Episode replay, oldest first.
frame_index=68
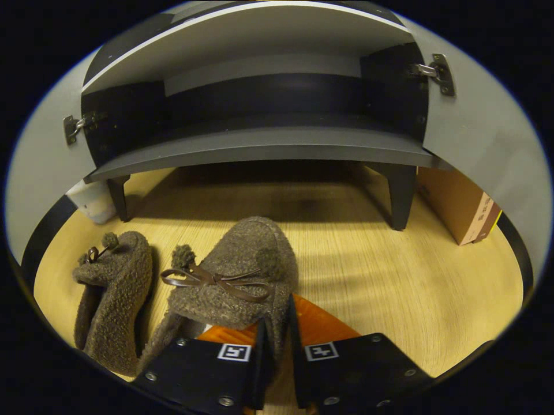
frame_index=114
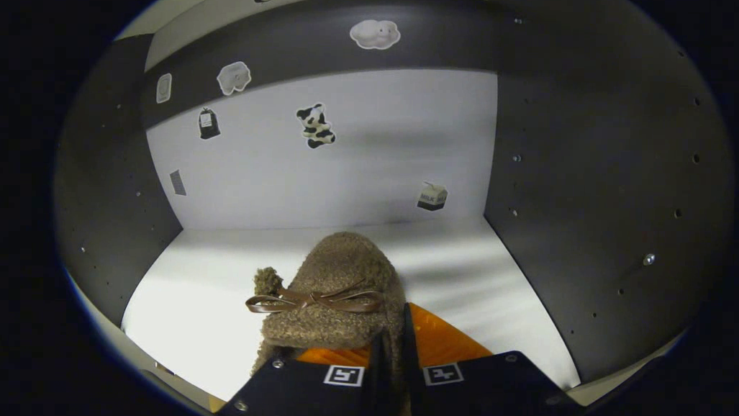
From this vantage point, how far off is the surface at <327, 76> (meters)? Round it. ~0.18 m
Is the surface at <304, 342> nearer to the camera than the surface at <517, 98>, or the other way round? the surface at <304, 342>
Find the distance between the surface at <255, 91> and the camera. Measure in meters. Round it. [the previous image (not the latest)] ~0.33 m
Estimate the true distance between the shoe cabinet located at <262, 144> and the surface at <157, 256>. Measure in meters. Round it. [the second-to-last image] ~0.22 m
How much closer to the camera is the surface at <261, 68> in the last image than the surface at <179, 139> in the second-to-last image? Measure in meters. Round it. 0.06 m
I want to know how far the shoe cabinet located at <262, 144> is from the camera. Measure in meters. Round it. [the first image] ~0.16 m
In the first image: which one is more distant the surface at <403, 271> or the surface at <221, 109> the surface at <221, 109>
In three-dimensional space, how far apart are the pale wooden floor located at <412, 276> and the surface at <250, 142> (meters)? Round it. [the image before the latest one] ~0.25 m
